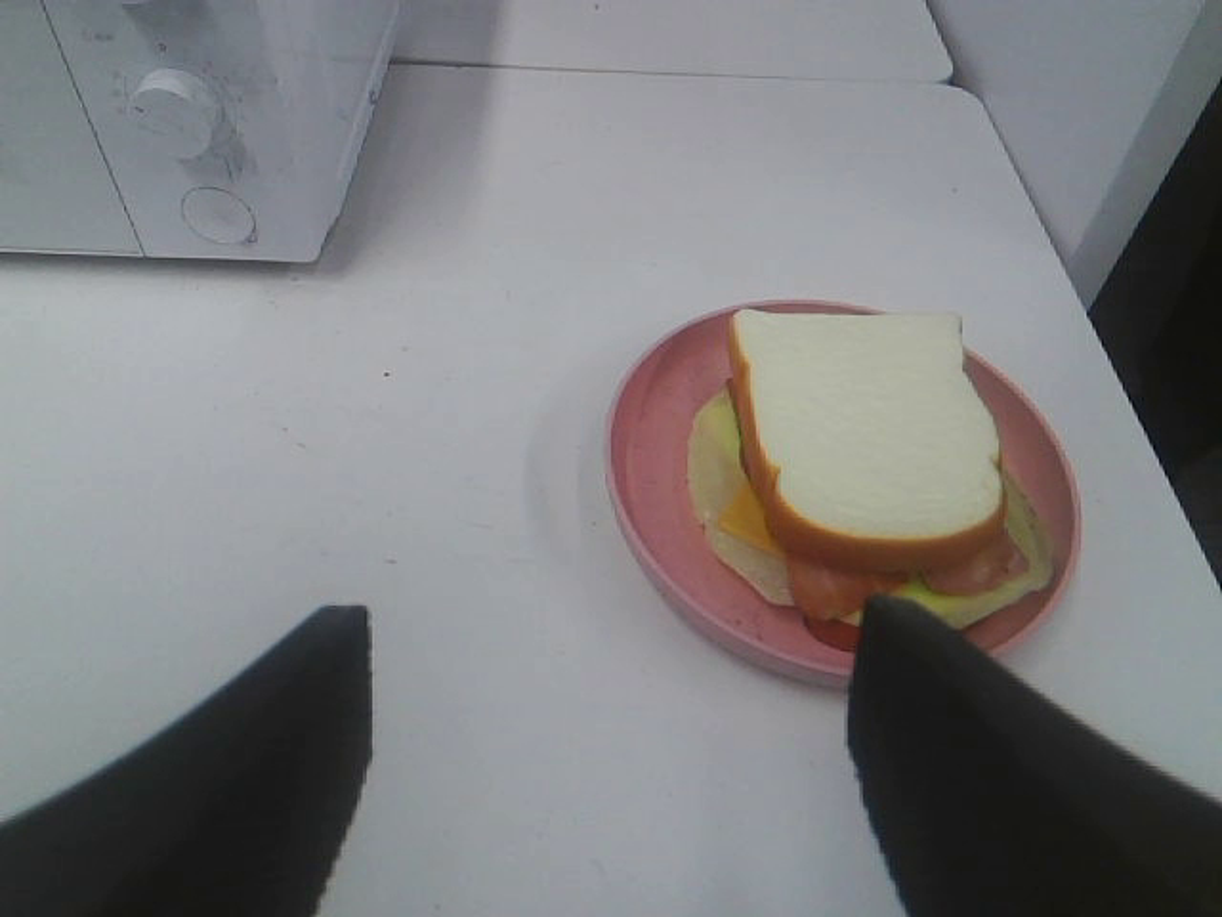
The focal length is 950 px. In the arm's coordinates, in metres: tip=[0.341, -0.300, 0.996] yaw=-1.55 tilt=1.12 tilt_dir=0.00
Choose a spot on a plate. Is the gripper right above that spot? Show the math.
Plate: at (646, 442)
Where the gripper would land: below the picture
Gap right in the picture: about 0.033 m
Gap up in the picture: about 0.241 m
Picture right, in the arm's axes = (cos(yaw), sin(yaw)) = (cos(-1.55), sin(-1.55)) = (0.021, -1.000)
Picture up, in the arm's axes = (-sin(yaw), cos(yaw)) = (1.000, 0.021)
Move = gap right * picture right + gap up * picture up = 0.033 * (0.021, -1.000) + 0.241 * (1.000, 0.021) = (0.242, -0.028) m
New position = tip + move = (0.341, -0.300) + (0.242, -0.028) = (0.583, -0.328) m
Distance to move = sqrt(0.242^2 + (-0.028)^2) = 0.244 m
Lined up (within 0.02 m)? 0.244 >= 0.02, so no
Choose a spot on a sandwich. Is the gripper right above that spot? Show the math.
Sandwich: at (871, 430)
Where the gripper would land: below the picture
Gap right in the picture: about 0.122 m
Gap up in the picture: about 0.211 m
Picture right, in the arm's axes = (cos(yaw), sin(yaw)) = (cos(-1.55), sin(-1.55)) = (0.021, -1.000)
Picture up, in the arm's axes = (-sin(yaw), cos(yaw)) = (1.000, 0.021)
Move = gap right * picture right + gap up * picture up = 0.122 * (0.021, -1.000) + 0.211 * (1.000, 0.021) = (0.214, -0.118) m
New position = tip + move = (0.341, -0.300) + (0.214, -0.118) = (0.555, -0.418) m
Distance to move = sqrt(0.214^2 + (-0.118)^2) = 0.244 m
Lined up (within 0.02 m)? 0.244 >= 0.02, so no
